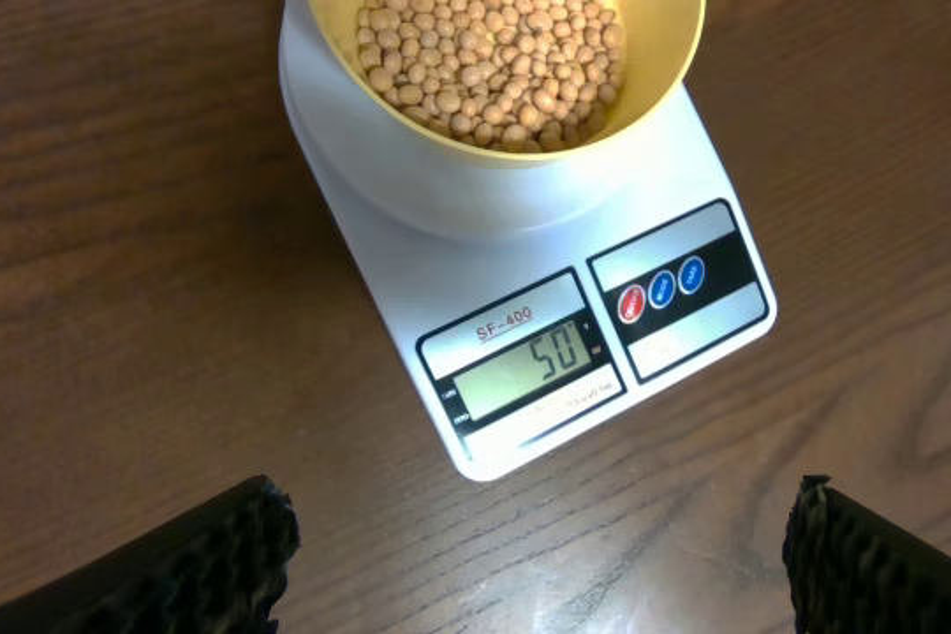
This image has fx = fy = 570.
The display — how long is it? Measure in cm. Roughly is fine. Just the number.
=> 5
